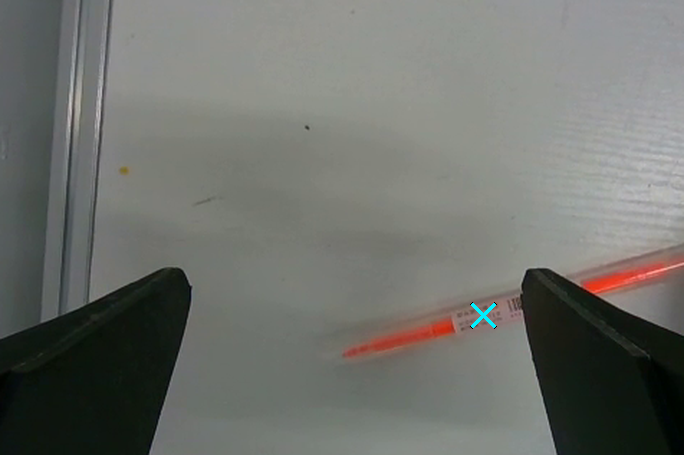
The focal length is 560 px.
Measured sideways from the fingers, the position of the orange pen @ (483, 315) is 5 cm right.
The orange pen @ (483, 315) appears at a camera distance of 21 cm.
